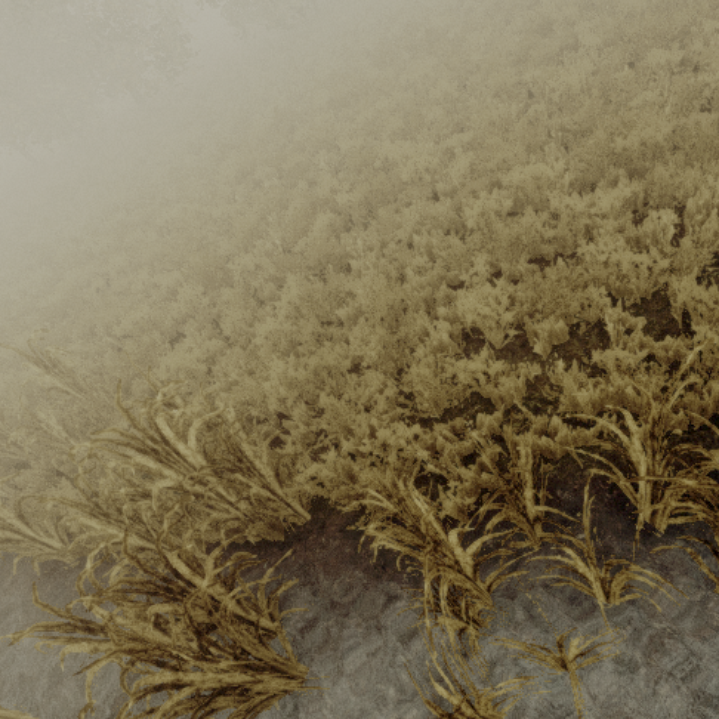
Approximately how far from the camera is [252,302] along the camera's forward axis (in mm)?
6989

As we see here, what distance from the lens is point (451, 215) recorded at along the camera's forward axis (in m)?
6.49

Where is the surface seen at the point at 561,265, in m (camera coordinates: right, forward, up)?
(2.17, 4.91, 1.01)

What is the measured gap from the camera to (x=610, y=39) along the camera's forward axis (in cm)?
835

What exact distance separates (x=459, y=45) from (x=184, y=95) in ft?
50.7

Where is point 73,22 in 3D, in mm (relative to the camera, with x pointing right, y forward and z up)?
(-13036, 22346, 15462)

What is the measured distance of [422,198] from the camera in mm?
7341

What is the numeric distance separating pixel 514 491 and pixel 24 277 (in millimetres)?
14147

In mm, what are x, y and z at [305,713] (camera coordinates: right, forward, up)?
(-386, 3588, -2614)

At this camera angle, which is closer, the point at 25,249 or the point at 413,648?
the point at 413,648

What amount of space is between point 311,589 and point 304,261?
4.97 meters

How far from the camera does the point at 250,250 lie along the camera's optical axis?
843 cm

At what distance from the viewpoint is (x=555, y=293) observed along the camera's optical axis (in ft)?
15.1

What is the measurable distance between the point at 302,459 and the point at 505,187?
495 centimetres

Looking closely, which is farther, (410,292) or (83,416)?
(83,416)

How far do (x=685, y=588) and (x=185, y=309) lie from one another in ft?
23.0

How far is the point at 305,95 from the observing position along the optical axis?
560 inches

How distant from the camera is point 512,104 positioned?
792 centimetres

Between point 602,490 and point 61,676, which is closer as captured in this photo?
point 602,490

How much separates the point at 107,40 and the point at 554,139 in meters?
21.0

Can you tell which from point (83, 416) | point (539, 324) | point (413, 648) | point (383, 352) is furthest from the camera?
point (83, 416)

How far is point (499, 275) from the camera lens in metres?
5.74

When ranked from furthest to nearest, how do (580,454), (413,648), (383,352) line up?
(383,352) → (580,454) → (413,648)
